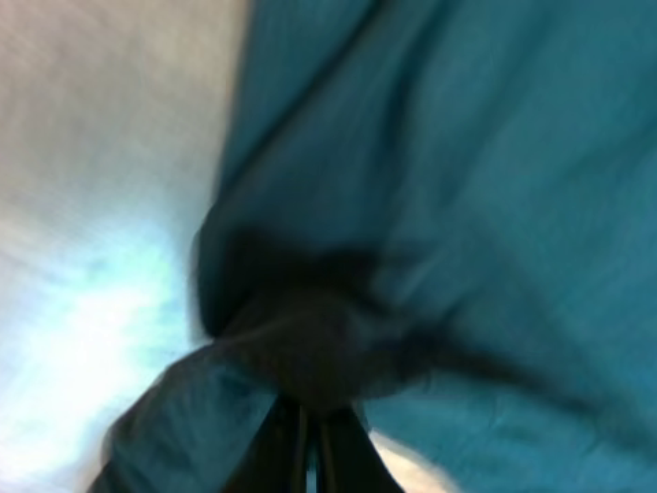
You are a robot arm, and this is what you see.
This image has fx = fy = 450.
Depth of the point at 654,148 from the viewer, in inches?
The point at 654,148 sits about 8 inches away.

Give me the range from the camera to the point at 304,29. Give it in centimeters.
I'd estimate 17 centimeters.

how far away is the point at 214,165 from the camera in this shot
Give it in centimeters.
About 19 centimeters.

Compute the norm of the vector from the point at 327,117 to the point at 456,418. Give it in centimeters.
I get 17 centimeters.

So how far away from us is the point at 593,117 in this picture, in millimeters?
Depth: 189 millimeters.

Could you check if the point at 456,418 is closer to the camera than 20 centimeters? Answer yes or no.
no

